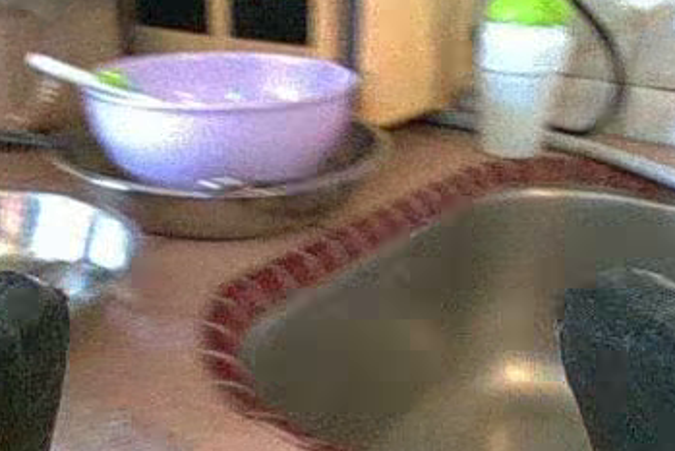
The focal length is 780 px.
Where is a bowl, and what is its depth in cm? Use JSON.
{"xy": [236, 117], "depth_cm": 34.3}
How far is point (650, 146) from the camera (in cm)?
50.1
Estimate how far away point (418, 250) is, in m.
0.413
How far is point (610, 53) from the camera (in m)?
0.499
